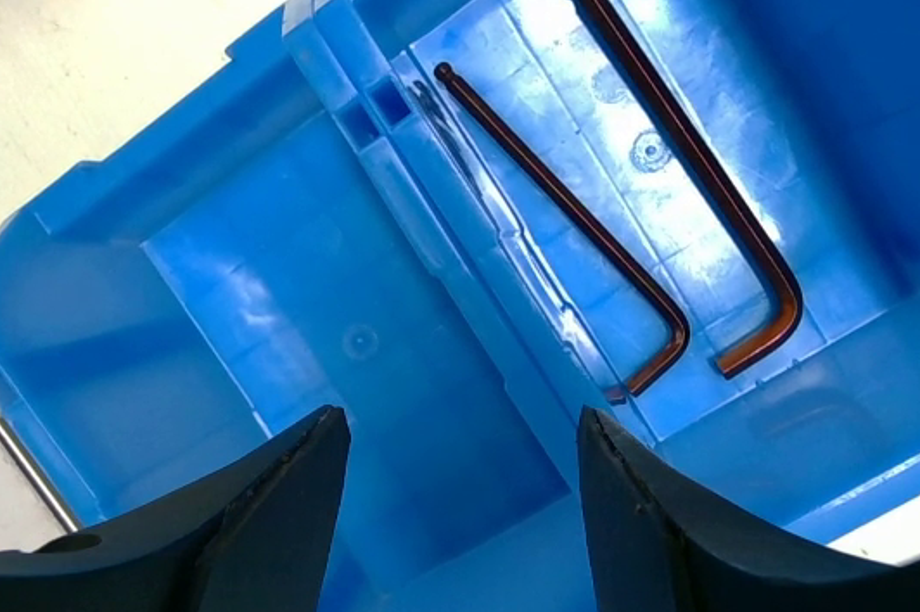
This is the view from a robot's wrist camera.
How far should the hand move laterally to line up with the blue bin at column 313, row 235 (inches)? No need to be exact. 3 inches to the left, approximately.
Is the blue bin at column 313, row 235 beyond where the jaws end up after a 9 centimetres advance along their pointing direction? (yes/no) yes
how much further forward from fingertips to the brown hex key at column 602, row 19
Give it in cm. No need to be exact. The brown hex key at column 602, row 19 is 19 centimetres ahead.
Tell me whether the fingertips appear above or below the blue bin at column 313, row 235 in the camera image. In the camera image, the fingertips are below the blue bin at column 313, row 235.
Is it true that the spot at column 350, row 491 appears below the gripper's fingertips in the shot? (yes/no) Yes.
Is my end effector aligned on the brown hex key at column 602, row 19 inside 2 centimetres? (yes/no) no
